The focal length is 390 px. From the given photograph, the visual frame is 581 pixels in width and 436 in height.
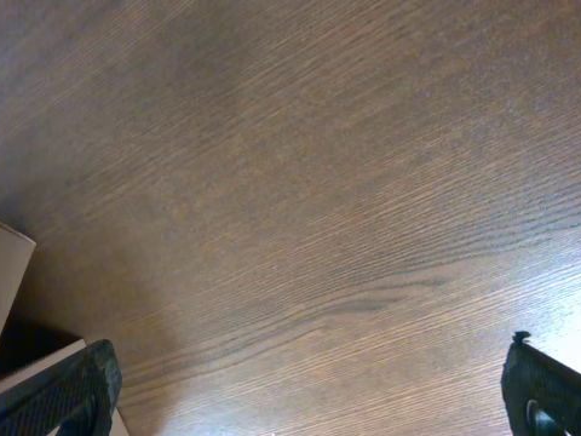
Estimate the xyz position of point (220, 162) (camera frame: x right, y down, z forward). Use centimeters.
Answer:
(-5.5, -4.4, 32.0)

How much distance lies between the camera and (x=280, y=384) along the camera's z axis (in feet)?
1.093

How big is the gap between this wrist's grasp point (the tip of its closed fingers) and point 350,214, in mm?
210

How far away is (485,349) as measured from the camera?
0.283 metres

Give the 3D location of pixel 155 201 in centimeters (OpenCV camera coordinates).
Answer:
(-11.4, -1.4, 34.1)

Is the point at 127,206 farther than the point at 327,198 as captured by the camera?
Yes

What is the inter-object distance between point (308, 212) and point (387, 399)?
0.162 metres

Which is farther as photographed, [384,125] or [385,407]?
[385,407]

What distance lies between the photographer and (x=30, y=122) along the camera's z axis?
36.6cm

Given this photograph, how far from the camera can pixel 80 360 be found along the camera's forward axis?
83 millimetres

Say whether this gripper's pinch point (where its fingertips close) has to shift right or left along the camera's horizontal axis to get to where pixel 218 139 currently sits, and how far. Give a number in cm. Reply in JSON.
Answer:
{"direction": "left", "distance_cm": 6.2}

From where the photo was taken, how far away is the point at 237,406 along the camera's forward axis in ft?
1.141

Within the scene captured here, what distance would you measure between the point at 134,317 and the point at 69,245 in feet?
0.300

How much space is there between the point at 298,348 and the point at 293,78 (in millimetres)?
214

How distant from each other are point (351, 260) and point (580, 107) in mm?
187

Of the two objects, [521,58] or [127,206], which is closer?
[521,58]

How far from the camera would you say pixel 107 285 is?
1.206 feet

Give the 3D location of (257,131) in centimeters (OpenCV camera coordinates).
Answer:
(-2.5, -6.7, 30.8)

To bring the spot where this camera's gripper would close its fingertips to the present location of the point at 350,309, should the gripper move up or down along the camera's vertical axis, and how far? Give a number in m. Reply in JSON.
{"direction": "down", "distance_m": 0.037}

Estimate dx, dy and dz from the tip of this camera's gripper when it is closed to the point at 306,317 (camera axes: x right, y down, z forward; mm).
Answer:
(9, 46, 223)

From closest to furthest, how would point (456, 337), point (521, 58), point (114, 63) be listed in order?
1. point (521, 58)
2. point (456, 337)
3. point (114, 63)

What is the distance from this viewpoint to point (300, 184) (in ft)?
0.999

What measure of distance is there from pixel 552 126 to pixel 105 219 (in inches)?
14.21

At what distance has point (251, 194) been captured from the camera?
0.317 metres

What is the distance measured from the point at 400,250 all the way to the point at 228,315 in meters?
0.154

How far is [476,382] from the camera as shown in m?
0.288

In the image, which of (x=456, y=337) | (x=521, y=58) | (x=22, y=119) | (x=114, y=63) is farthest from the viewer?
(x=22, y=119)
